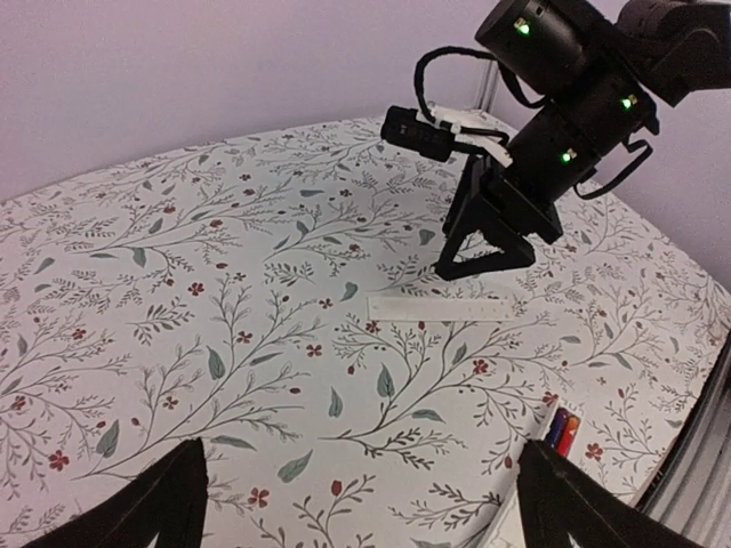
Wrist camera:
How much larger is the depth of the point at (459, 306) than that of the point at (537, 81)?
~17.2 cm
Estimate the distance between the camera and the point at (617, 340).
~36.4 cm
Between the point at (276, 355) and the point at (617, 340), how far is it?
~35.7 cm
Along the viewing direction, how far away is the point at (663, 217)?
~58.9 cm
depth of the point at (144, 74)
~46.6 cm
